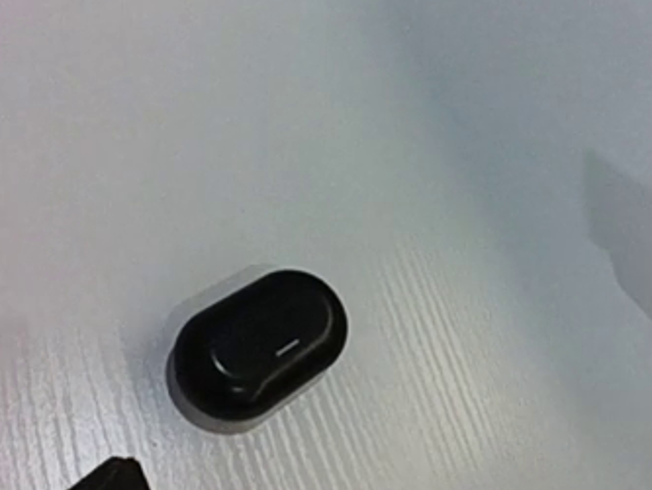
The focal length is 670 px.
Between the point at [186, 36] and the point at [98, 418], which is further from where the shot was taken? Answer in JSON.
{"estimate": "point at [186, 36]"}

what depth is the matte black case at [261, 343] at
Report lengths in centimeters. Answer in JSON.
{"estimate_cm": 21.7}

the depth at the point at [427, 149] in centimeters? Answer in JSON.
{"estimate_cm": 32.9}

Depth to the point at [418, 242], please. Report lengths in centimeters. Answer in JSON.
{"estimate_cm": 29.6}

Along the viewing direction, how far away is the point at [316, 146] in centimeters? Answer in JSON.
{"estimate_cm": 30.1}

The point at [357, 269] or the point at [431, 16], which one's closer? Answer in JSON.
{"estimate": "point at [357, 269]"}

